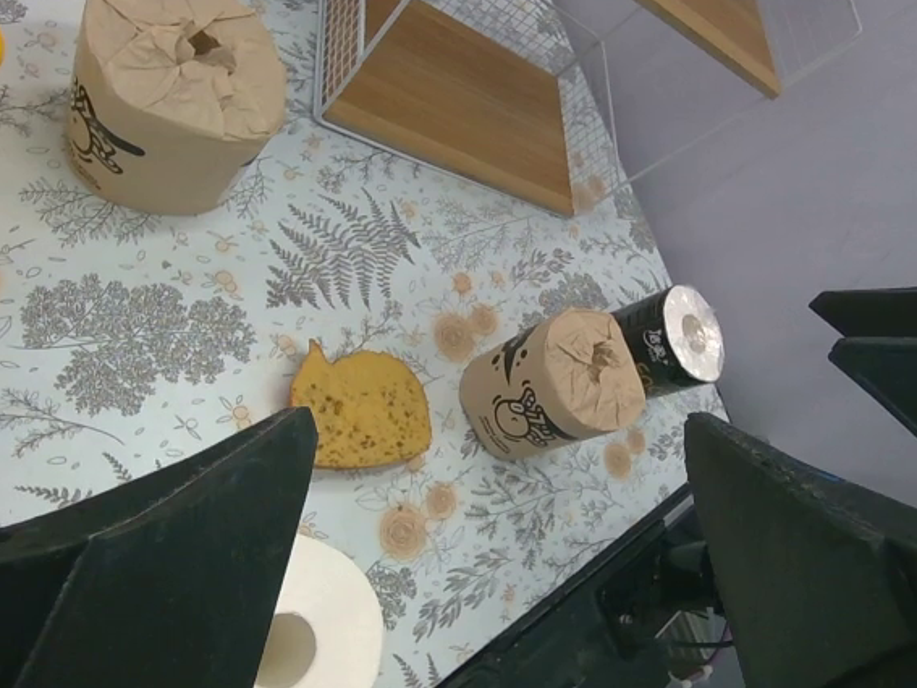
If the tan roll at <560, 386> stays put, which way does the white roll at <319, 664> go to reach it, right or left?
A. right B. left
A. right
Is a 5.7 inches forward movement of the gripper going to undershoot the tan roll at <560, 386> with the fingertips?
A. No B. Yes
B. Yes
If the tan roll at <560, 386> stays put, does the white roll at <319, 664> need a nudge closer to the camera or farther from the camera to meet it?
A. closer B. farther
B. farther
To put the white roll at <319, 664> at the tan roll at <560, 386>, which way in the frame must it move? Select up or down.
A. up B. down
A. up
